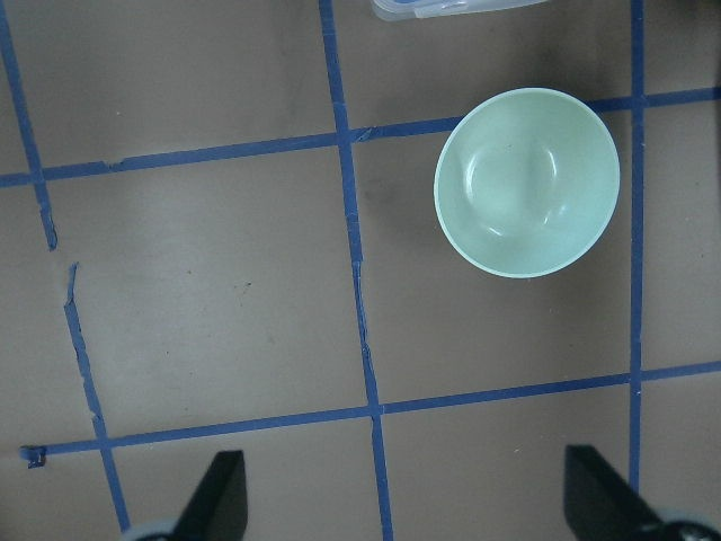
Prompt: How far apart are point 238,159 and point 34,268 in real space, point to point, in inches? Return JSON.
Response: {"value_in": 7.6}

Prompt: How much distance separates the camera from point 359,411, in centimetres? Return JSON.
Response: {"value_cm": 47.3}

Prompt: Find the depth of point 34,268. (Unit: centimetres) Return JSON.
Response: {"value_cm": 43.2}

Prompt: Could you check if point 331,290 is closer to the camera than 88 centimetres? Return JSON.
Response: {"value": true}

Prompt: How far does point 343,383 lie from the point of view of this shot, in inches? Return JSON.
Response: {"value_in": 18.4}

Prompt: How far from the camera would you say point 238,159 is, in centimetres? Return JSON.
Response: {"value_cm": 41.8}

